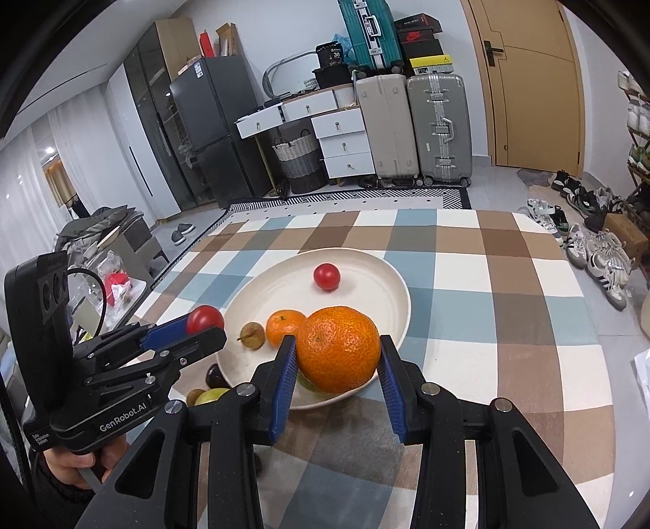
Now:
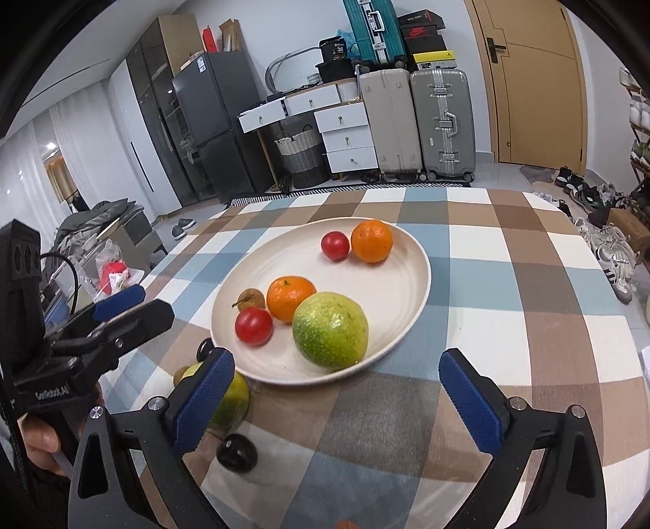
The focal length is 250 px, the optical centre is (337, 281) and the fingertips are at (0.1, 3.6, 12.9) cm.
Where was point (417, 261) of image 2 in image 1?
[399, 293]
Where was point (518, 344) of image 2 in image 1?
[489, 375]
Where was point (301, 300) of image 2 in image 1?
[296, 332]
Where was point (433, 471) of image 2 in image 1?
[403, 481]
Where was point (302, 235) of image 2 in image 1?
[296, 264]
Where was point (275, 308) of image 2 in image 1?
[273, 340]
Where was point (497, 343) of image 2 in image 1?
[468, 373]
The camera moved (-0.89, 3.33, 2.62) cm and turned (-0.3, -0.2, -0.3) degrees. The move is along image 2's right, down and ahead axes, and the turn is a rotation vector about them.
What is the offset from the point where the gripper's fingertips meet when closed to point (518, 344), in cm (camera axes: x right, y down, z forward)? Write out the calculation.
In image 1: (489, 375)
Lens distortion: too large to triangulate
Estimated depth ≈ 15.5 cm
Right of the camera ≈ 14.5 cm
Down from the camera ≈ 5.0 cm
Offset = (right, down, depth) − fingertips = (14.5, 5.0, 15.5) − (0.1, 3.6, 12.9) = (14.4, 1.4, 2.6) cm
Between the fingers? no
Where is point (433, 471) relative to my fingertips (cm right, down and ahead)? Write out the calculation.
In image 1: (403, 481)
Lens distortion: too large to triangulate
Estimated depth ≈ 11.1 cm
Right of the camera ≈ 5.9 cm
Down from the camera ≈ 11.6 cm
Offset = (right, down, depth) − fingertips = (5.9, 11.6, 11.1) − (0.1, 3.6, 12.9) = (5.8, 8.0, -1.8) cm
Between the fingers? no
